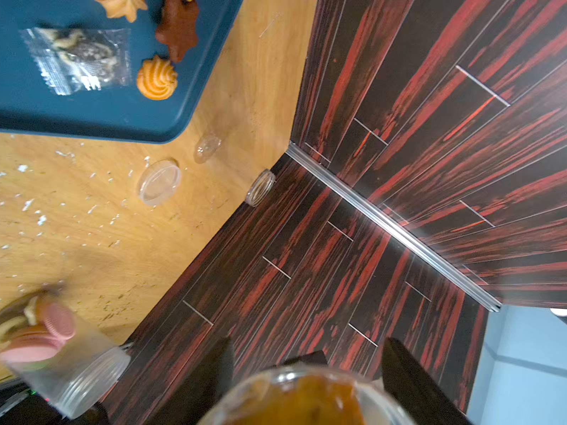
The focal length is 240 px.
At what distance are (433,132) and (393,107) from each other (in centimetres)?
10.0

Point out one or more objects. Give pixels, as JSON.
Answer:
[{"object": "clear lid", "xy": [159, 181]}]

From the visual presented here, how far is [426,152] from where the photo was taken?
1.783 feet

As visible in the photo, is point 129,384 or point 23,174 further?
point 129,384

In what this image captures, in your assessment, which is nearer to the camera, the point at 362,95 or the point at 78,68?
the point at 78,68

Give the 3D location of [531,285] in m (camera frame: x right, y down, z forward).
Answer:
(0.717, 0.199, 0.626)

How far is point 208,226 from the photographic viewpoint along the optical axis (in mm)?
647

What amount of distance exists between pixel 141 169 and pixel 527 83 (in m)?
0.573

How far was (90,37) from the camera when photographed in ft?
0.606

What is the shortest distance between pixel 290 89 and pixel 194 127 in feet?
0.972

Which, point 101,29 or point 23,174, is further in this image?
point 23,174

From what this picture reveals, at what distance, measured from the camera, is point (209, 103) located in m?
0.352

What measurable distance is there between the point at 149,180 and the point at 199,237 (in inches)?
12.65

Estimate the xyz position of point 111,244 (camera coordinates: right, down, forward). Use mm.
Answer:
(-241, 42, 359)

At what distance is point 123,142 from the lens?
27.3cm

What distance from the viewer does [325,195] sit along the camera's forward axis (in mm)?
859

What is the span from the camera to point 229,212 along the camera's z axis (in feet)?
2.377

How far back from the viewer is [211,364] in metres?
0.076
